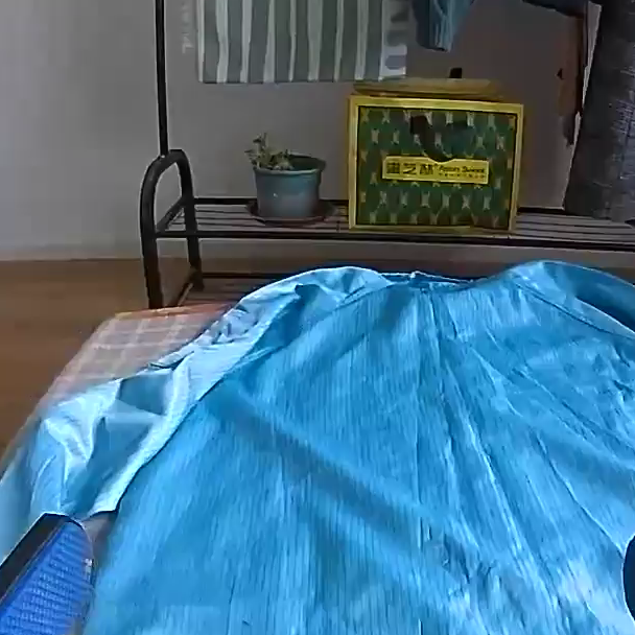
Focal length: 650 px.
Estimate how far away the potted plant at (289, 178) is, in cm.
135.9
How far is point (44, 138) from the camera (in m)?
1.616
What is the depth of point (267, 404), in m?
0.617
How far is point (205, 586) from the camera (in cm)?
42.6
